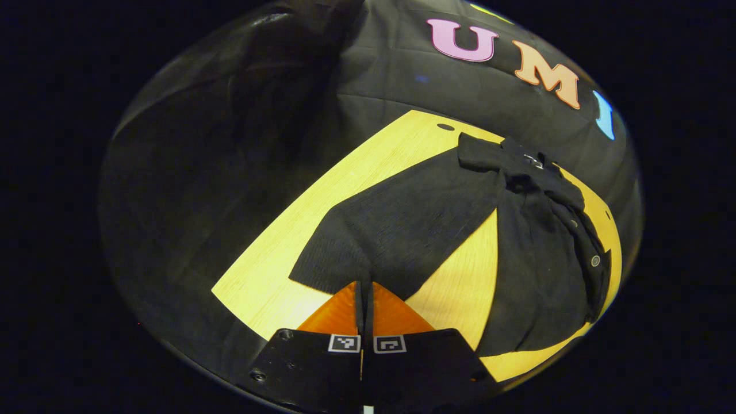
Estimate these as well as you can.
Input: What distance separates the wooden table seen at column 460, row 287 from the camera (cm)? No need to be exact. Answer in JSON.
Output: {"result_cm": 13}
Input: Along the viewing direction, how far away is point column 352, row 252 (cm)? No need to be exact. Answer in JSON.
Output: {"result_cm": 15}
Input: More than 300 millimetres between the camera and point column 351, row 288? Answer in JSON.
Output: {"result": false}
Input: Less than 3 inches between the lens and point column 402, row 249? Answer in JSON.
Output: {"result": false}
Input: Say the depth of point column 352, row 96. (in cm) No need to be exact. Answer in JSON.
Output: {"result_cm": 68}
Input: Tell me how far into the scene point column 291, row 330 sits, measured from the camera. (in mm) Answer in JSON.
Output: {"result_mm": 63}
